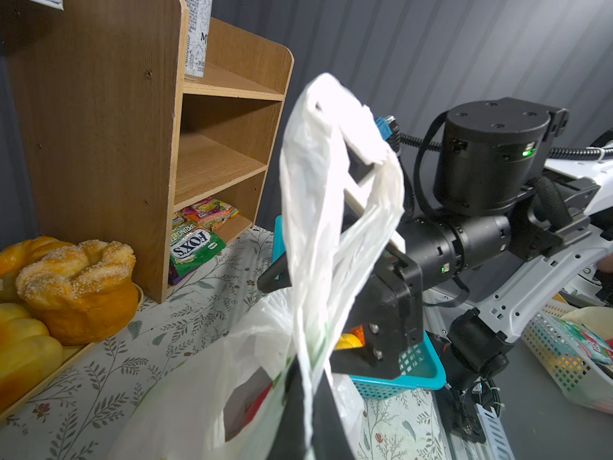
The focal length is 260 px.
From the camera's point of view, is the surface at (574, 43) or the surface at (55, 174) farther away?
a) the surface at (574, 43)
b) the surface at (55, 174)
a
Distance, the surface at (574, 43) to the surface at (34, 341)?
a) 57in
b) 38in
b
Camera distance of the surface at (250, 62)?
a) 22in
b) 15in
a
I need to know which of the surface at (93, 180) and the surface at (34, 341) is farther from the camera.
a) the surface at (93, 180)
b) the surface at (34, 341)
a
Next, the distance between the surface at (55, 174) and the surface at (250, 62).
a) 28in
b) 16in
b
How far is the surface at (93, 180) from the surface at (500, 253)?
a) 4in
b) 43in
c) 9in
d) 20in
d
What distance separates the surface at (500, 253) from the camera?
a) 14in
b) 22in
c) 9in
c
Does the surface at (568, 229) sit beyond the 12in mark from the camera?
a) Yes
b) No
b
